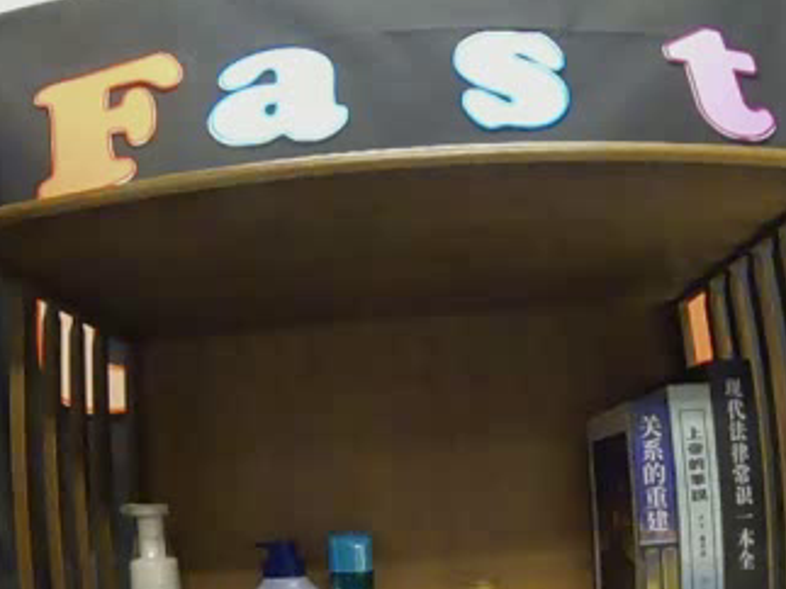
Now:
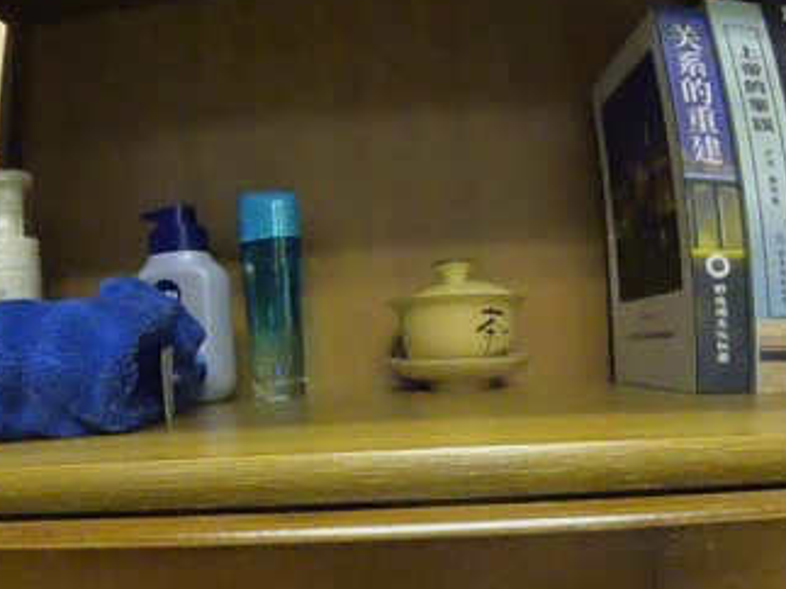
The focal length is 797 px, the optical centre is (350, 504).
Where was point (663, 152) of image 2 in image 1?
[628, 514]
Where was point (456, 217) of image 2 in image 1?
[482, 523]
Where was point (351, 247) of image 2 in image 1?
[406, 558]
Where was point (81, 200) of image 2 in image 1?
[197, 502]
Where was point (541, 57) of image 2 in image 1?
[549, 386]
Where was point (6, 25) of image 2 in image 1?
[126, 346]
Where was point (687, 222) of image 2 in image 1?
[641, 573]
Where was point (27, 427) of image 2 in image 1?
out of view
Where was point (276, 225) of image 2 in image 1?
[357, 562]
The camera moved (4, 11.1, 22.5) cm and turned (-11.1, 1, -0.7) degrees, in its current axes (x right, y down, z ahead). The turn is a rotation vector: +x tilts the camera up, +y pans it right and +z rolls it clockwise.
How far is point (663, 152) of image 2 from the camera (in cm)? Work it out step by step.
Same point in image 1: (628, 514)
Lens distortion: too large to triangulate
Depth ≈ 36.6 cm
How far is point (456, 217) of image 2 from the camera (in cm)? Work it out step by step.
Same point in image 1: (482, 523)
Lens distortion: too large to triangulate
Depth ≈ 52.7 cm
